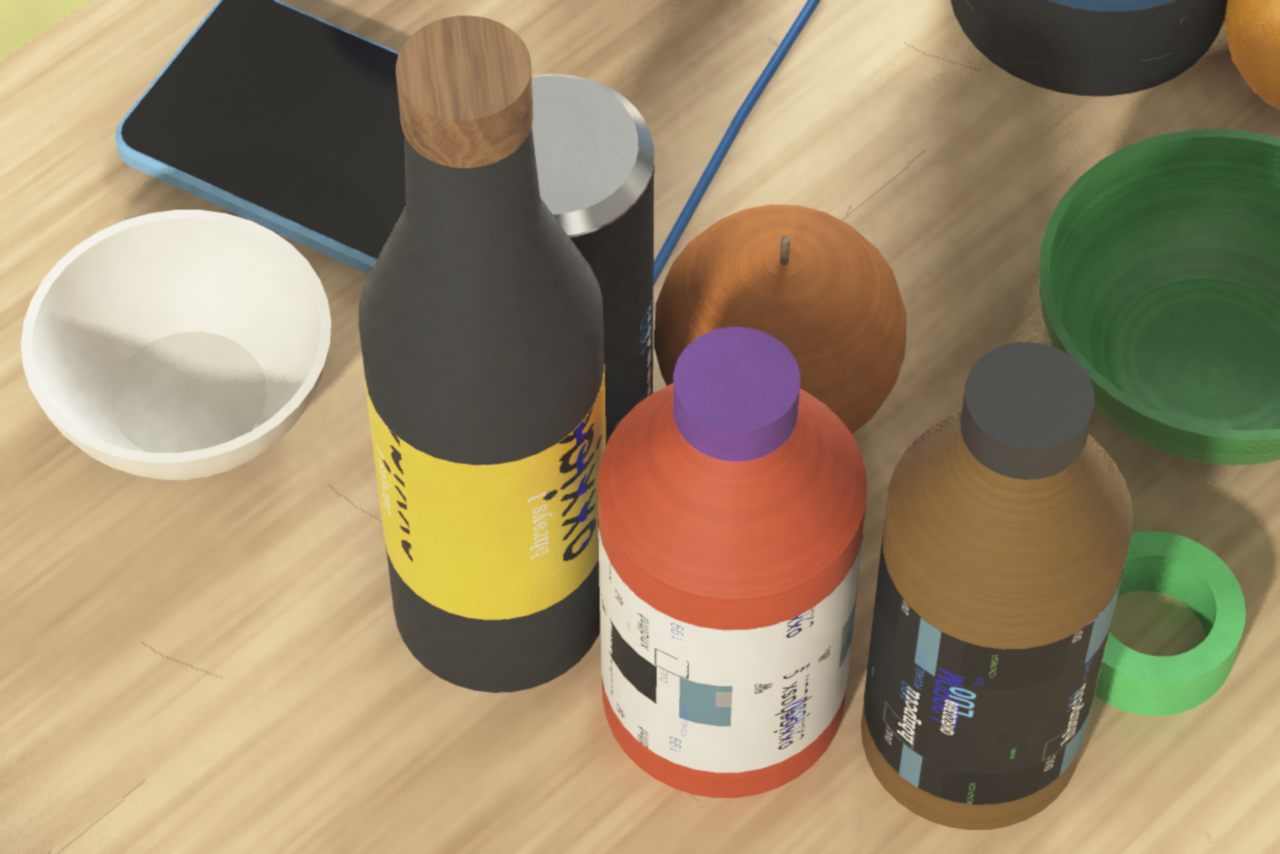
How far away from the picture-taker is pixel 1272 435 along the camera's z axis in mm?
905

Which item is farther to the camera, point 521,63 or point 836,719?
point 836,719

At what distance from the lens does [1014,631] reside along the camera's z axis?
80.0 cm

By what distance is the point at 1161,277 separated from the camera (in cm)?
98.1

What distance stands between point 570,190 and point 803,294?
9.5cm

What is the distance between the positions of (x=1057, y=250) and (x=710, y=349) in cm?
19.4

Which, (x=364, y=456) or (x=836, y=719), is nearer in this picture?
(x=836, y=719)

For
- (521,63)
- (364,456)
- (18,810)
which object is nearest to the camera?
(521,63)

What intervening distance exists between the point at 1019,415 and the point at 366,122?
0.313 m

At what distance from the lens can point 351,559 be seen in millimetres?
935

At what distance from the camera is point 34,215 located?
1.002 m

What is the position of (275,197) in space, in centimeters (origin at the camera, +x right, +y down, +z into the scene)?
(-10.9, -6.9, 99.5)

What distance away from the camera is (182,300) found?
0.972 meters

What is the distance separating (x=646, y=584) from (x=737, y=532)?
0.099ft

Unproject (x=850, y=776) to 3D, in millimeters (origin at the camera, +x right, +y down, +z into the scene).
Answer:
(57, 94, 897)

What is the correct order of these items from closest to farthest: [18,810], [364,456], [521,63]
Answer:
[521,63], [18,810], [364,456]

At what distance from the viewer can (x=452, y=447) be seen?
81.0 cm

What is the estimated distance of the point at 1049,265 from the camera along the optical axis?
93.7 centimetres

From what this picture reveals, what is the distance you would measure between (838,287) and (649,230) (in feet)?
0.230

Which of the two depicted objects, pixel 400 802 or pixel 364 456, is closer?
pixel 400 802

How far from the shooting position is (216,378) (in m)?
0.964

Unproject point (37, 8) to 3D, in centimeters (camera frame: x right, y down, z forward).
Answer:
(-36.7, -25.5, 202.1)

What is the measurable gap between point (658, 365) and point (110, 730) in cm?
19.2
